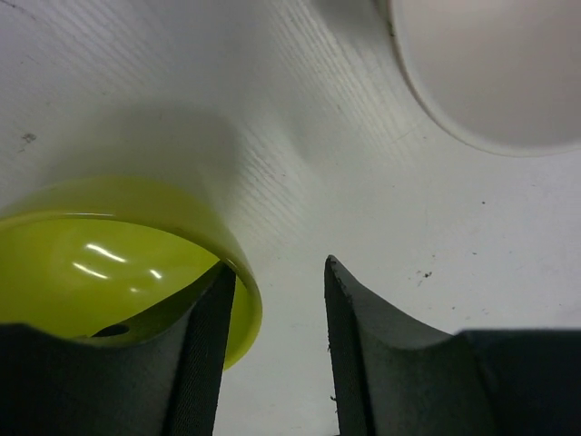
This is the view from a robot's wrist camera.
end effector to the green bowl at pixel (x=101, y=273) axial	2 cm.
the green bowl at pixel (x=101, y=273) horizontal side vs hand	Left.
